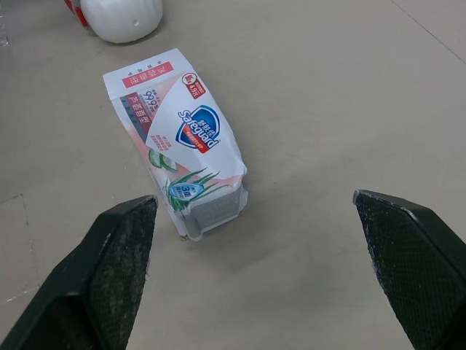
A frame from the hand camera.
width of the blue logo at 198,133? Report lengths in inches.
0.9
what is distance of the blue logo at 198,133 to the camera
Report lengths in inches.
6.5
